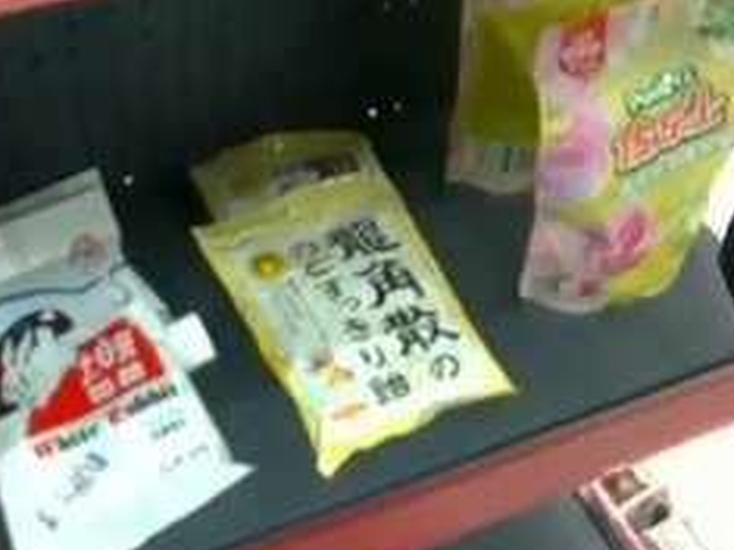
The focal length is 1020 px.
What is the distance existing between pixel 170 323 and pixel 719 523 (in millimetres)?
739

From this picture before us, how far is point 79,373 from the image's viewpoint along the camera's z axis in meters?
0.566

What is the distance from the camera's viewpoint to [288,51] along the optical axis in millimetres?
704

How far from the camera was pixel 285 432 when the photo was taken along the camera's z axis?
1.962 feet

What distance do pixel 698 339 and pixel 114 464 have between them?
379mm

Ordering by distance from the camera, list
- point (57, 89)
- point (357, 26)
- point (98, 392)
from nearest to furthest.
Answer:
1. point (98, 392)
2. point (57, 89)
3. point (357, 26)

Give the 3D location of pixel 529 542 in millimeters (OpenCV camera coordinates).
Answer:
(148, 253, 989)

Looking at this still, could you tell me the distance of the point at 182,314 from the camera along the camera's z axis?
2.112ft

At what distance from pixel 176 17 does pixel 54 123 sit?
10.5cm

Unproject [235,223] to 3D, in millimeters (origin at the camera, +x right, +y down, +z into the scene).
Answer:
(-90, -33, 675)

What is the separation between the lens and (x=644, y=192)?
2.074 feet

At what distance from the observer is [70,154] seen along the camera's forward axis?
67.6 centimetres

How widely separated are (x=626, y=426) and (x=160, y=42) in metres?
0.377

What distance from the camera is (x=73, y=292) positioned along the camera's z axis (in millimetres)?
595

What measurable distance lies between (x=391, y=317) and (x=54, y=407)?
210 mm

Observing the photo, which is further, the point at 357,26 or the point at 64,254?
the point at 357,26

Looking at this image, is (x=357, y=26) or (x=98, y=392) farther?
(x=357, y=26)

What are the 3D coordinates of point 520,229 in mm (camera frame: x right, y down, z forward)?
(102, -31, 731)

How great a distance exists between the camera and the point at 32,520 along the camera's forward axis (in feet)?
1.726

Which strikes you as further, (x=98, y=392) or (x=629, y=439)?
(x=629, y=439)

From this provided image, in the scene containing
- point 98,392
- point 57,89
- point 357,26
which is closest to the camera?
point 98,392

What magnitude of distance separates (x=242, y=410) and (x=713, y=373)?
0.976 ft

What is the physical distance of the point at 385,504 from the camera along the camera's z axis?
588 millimetres
